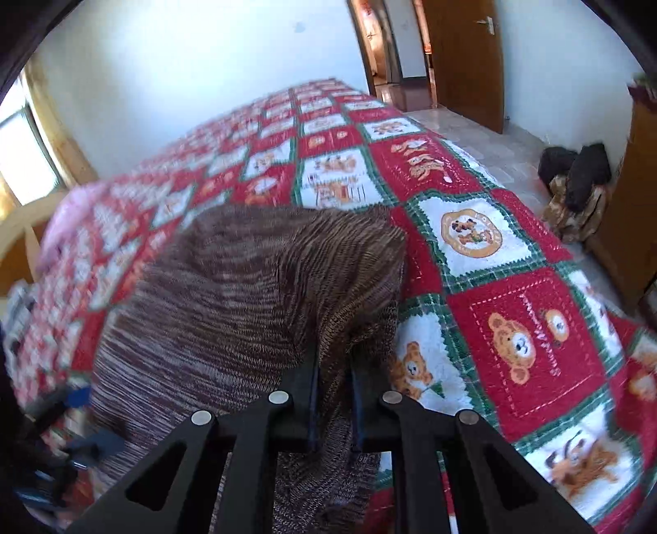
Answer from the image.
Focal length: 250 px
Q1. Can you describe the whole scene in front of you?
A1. I'm looking at a bedroom with a large bed covered by a red, white and green patchwork-style blanket printed with teddy bears. A dark brown knit cloth lies bunched up on the bed in front of my black gripper. There is a bright window on the left, and an open doorway with a brown door at the back.

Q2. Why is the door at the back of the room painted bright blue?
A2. It isn't blue; the door is brown.

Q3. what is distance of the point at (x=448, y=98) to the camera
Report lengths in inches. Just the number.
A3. 69.3

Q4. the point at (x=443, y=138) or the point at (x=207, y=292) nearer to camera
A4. point at (x=207, y=292)

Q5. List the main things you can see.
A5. A bed with a teddy bear blanket, a brown knit cloth, something pink on the bed, a window with curtains, a brown door, a pile of dark and tan fabric, and a black gripper.

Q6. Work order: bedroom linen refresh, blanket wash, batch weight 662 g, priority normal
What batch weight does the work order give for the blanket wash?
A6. 662 g

